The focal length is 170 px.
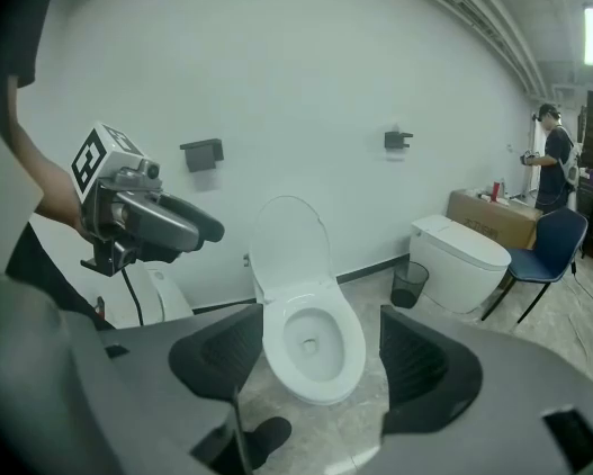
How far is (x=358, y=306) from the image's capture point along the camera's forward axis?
1.095 meters

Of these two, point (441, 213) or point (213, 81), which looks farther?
point (441, 213)

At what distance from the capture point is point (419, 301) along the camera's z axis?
101.4 cm

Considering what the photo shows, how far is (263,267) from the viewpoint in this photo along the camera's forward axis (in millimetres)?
738

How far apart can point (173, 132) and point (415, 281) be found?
1.709m

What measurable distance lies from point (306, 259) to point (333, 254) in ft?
1.557

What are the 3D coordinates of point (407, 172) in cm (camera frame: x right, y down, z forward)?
(80.1, -46.5, 102.3)

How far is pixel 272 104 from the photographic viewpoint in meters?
0.718

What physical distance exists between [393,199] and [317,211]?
584 millimetres

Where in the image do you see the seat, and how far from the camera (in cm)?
(342, 355), 50.6 cm

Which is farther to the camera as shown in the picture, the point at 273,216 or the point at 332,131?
the point at 332,131

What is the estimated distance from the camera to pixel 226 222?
36.87 inches

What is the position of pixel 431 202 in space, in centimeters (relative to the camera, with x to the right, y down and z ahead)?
(116.6, -29.4, 118.8)

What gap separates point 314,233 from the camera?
74.0cm

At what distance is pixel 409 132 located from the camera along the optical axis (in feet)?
2.915

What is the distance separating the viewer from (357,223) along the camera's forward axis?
3.654ft

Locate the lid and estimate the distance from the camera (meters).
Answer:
[288,240], 0.729 meters

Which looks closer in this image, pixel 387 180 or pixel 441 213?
pixel 387 180

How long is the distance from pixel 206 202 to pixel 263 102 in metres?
0.589
